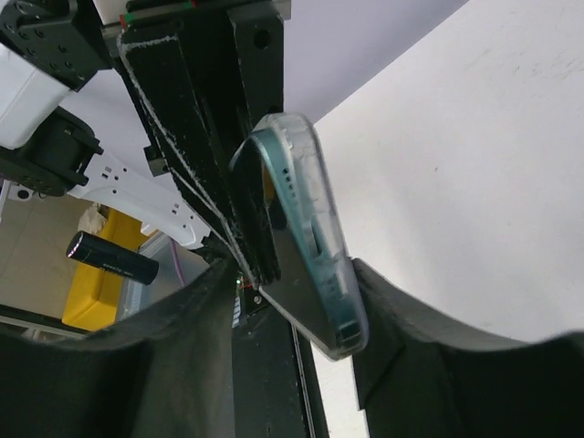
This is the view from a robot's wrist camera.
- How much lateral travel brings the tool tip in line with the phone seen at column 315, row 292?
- right: 0.3 in
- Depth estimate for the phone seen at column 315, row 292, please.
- 3.9 in
